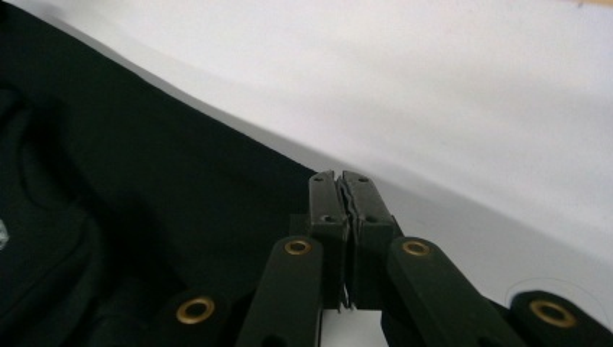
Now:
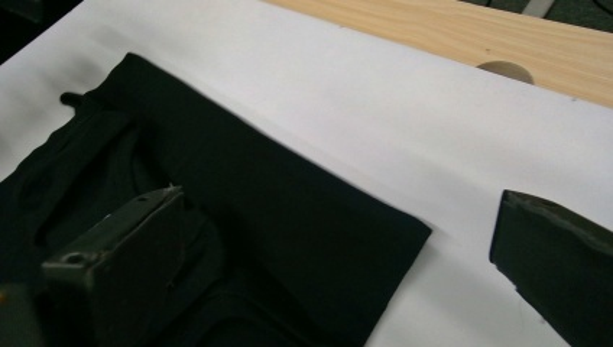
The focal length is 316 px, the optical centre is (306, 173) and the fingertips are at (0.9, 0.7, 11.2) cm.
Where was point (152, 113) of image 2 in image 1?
[54, 89]
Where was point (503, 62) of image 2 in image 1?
out of view
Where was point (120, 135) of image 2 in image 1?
[8, 119]
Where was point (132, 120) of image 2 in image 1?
[18, 100]
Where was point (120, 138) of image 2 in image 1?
[6, 121]
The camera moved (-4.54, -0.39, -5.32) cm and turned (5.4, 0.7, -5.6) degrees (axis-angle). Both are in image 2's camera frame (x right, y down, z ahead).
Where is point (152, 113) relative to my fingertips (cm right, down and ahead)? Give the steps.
In image 1: (54, 89)
Lens distortion: small
Without the rotation = (54, 89) rotated by (-5.4, -0.7, 5.6) degrees = (62, 96)
Disparity in x = 62 - 152 = -90 px
Pixels from centre = 62 - 306 = -244 px
Depth = (focal length * move right - pixels from centre * move ahead) / disparity = (316 * (-4.54) - (-244) * (-5.32)) / (-90) = (-1434.64 - 1298.08) / (-90) = -2732.72 / (-90) = 30.4 cm
Right of the camera = (x - centre x) * depth / focal length = (152 - 306) * 30.4 / 316 = -14.8 cm
Down from the camera = (y - centre y) * depth / focal length = (113 - 173) * 30.4 / 316 = -5.8 cm
From the fingertips = (right, down, depth) - fingertips = (-14.8, -5.8, 30.4) - (0.9, 0.7, 11.2) = (-15.7, -6.5, 19.2) cm
Would the fingertips close on that exact spot? no
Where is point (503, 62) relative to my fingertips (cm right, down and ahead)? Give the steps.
In image 1: out of view, so can't triangulate
Depth by eye ~ 27.0 cm
Right of the camera ~ 17.1 cm
Down from the camera ~ -9.6 cm
From the fingertips = (right, down, depth) - fingertips = (17.1, -9.6, 27.0) - (0.9, 0.7, 11.2) = (16.2, -10.3, 15.8) cm
Would the fingertips close on that exact spot? no
